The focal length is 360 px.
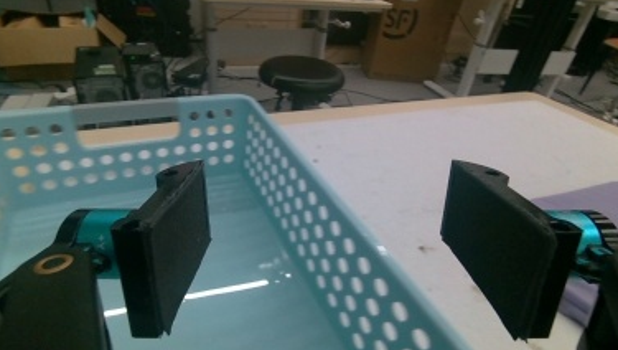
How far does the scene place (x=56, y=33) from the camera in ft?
6.116

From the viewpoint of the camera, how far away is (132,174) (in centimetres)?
31.5

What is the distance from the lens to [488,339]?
0.796ft

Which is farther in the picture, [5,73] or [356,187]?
[5,73]

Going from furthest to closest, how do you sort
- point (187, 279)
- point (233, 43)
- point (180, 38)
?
1. point (180, 38)
2. point (233, 43)
3. point (187, 279)

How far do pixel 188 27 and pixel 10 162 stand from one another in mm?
2613

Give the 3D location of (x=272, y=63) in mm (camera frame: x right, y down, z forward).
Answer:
(-135, -410, 1320)

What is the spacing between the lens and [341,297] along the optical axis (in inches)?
8.68

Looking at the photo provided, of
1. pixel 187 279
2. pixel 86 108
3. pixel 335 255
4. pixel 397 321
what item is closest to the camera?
pixel 187 279

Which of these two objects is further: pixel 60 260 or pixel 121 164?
pixel 121 164

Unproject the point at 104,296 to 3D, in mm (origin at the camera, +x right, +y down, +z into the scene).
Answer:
(-137, 81, 232)

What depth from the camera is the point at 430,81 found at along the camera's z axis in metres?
2.726

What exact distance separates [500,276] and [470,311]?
8.16 inches

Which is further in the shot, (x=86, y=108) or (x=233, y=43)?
(x=233, y=43)

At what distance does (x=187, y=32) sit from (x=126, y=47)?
1.089 metres

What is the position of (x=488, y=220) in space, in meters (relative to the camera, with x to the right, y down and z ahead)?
(0.043, 0.011, 0.087)

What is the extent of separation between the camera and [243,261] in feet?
0.890

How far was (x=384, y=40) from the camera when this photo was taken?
8.379 ft

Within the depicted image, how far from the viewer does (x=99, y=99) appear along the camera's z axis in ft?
4.305

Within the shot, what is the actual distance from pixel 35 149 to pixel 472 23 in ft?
9.593

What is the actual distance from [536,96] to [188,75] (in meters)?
1.886

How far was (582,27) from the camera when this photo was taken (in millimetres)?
2435

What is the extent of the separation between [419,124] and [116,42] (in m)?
2.235
